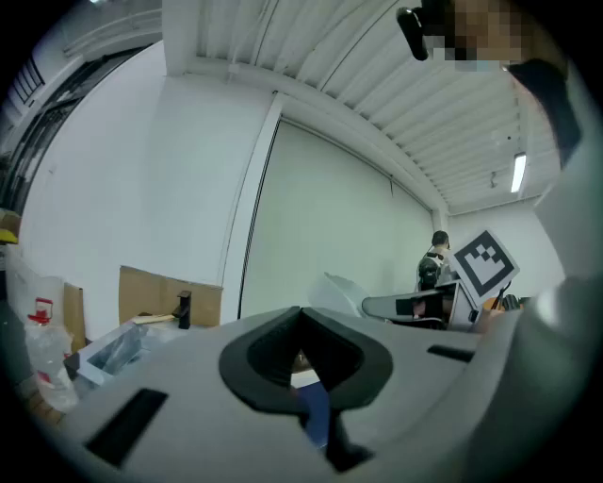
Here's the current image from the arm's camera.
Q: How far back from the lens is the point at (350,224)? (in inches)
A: 54.7in
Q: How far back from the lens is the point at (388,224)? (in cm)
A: 170.6cm
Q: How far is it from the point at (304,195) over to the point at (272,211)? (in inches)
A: 13.1in
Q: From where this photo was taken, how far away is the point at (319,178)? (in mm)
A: 1309mm
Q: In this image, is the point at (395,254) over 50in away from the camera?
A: Yes
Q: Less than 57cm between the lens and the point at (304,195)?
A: No
